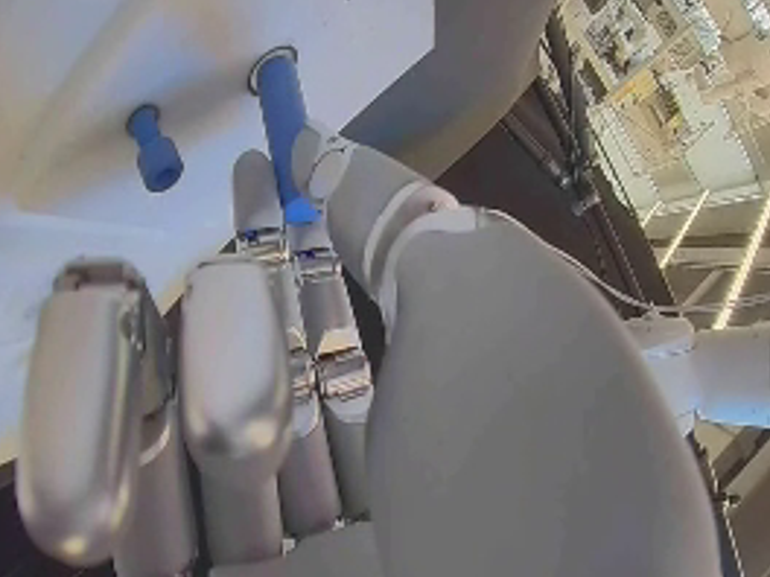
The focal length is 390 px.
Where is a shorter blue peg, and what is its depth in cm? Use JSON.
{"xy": [156, 144], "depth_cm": 10.4}
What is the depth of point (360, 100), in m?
0.231
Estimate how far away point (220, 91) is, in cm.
13.1
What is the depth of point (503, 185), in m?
0.669
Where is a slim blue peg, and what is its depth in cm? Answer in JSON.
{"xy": [278, 126], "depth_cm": 13.1}
